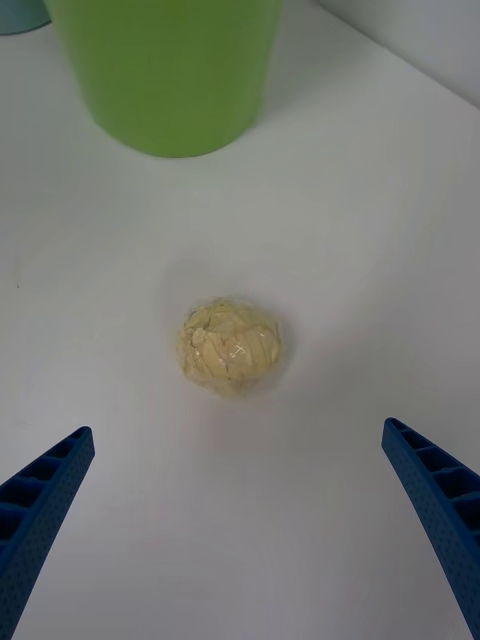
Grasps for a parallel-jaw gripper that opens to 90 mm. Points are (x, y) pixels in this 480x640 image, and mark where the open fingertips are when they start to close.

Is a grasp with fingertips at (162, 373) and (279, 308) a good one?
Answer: Yes

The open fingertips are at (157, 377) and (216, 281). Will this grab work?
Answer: No

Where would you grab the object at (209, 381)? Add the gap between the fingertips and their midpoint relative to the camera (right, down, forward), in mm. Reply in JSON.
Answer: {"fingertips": [[169, 319], [285, 379]], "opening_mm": 85, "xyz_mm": [-6, 17, 258]}

